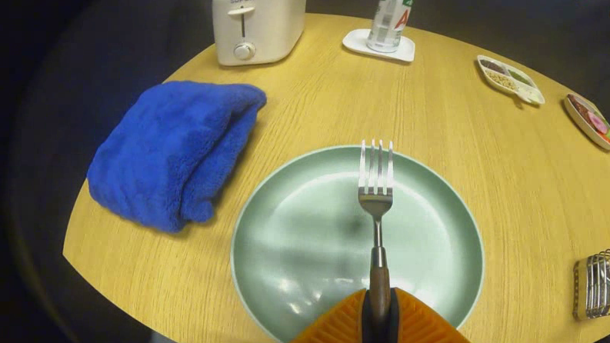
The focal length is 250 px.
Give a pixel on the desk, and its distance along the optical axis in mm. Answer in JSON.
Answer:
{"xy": [501, 161], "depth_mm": 260}

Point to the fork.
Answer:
[377,216]

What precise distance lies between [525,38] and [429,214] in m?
0.782

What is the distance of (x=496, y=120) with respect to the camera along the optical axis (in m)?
0.317

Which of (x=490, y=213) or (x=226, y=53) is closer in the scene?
(x=490, y=213)

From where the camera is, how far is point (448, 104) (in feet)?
1.095

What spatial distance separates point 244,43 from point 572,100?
2.513ft

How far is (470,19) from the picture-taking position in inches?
19.10

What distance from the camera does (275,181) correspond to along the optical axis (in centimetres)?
21.6

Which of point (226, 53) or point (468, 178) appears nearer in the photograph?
point (468, 178)

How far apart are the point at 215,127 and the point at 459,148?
279mm

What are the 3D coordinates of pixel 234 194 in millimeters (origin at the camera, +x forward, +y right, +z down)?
(240, -70, 24)

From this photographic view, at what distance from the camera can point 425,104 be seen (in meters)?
0.328

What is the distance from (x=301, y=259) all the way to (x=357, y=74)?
0.326m

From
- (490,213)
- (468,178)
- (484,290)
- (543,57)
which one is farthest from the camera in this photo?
(543,57)

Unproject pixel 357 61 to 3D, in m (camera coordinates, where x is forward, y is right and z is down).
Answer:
(0.401, 0.077, -0.223)

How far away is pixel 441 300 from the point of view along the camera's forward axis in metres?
0.156

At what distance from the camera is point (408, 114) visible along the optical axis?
1.025 feet

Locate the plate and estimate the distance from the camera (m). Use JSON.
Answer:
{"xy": [285, 246], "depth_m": 0.199}

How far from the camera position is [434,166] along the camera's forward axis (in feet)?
0.838
